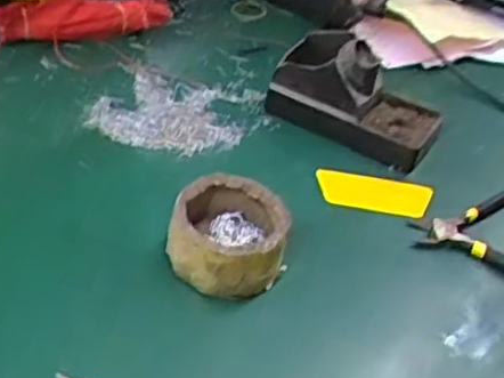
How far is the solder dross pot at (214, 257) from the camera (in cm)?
49.9
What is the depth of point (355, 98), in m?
0.577
